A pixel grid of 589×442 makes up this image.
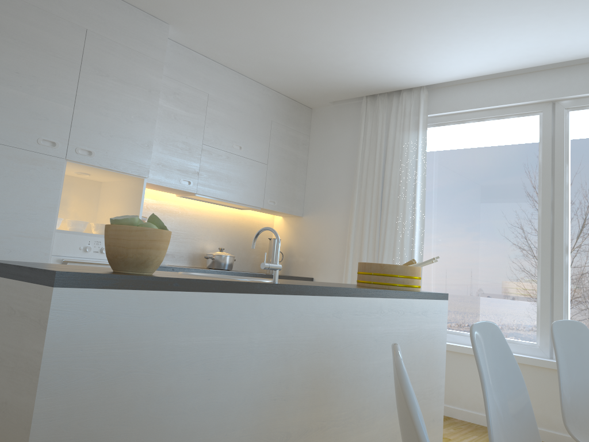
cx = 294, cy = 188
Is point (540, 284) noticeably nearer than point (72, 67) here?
No

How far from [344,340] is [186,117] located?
8.22ft

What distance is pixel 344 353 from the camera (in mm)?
2195

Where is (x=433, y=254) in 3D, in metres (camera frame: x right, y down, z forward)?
(1.19, 0.56, 4.35)

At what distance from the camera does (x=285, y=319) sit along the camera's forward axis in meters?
1.91

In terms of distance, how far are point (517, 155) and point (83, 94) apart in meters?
3.23

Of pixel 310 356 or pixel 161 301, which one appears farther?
pixel 310 356

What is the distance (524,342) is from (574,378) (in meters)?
1.83

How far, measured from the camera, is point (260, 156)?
15.6 feet

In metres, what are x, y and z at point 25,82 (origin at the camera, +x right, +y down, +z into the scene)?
(-1.56, -0.62, 2.95)

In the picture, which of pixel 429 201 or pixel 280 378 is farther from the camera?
pixel 429 201

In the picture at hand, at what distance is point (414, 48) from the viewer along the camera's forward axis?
12.4ft

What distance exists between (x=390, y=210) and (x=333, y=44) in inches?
60.3

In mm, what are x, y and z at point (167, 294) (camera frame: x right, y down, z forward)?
(-374, 313, 1502)

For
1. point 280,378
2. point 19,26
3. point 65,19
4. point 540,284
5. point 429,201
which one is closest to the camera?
point 280,378

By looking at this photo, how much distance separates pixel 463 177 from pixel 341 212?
3.91ft

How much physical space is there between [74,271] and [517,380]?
1385 mm

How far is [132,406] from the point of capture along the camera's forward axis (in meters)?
1.40

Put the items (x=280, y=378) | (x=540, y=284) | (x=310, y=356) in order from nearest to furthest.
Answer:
(x=280, y=378)
(x=310, y=356)
(x=540, y=284)

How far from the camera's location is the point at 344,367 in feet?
7.20

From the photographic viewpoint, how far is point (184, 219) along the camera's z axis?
14.9ft

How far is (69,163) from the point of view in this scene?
322 cm

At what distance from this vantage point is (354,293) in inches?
89.5
